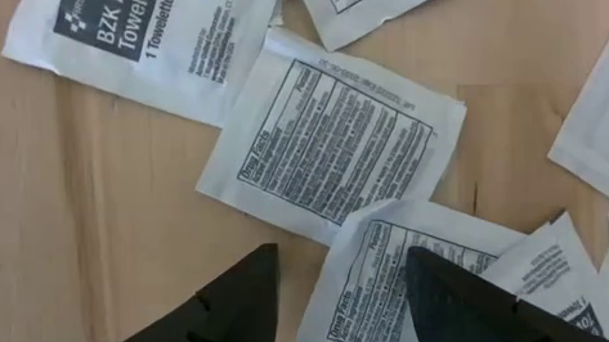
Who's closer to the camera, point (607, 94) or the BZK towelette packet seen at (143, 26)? the BZK towelette packet seen at (143, 26)
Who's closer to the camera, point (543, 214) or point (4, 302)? point (4, 302)
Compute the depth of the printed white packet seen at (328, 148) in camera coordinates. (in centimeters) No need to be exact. 11 centimetres
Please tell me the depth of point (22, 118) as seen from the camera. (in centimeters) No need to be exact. 10 centimetres
